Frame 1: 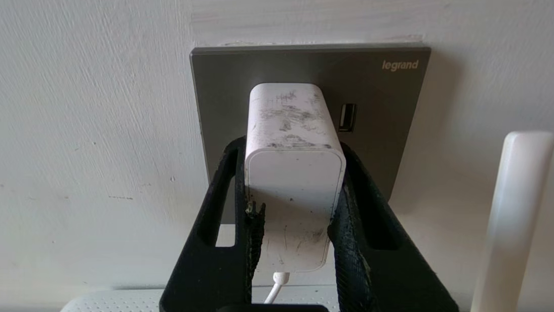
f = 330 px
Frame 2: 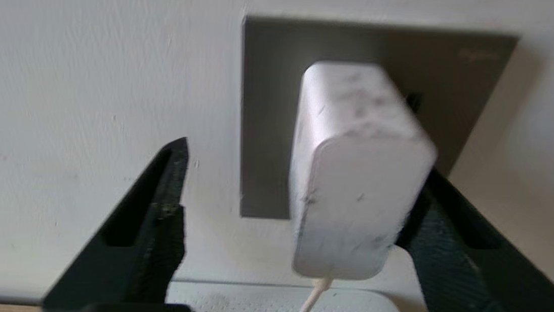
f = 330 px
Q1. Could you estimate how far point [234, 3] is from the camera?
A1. The range from the camera to point [234, 3] is 0.112 metres.

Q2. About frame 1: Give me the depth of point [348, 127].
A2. Seen from the camera, point [348, 127] lies at a depth of 0.138 metres.

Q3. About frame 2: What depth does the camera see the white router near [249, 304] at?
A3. Relative to the camera, the white router near [249, 304] sits at a depth of 0.183 metres.

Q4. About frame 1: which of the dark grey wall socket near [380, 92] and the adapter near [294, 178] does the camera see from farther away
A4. Of the dark grey wall socket near [380, 92] and the adapter near [294, 178], the more remote from the camera is the dark grey wall socket.

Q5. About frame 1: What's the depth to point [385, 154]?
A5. The distance from the camera to point [385, 154] is 0.146 metres.

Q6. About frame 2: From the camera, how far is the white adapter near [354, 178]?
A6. The camera depth at the white adapter near [354, 178] is 0.083 metres.

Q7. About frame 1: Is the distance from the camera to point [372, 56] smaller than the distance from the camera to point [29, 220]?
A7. yes

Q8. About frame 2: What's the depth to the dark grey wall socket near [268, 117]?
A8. The camera depth at the dark grey wall socket near [268, 117] is 0.124 metres.

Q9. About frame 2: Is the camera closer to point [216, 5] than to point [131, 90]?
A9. yes

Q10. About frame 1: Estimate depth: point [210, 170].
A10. The z-distance from the camera to point [210, 170] is 0.150 metres.

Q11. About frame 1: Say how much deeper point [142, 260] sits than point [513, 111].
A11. The distance from the camera to point [142, 260] exceeds that to point [513, 111] by 0.044 metres.

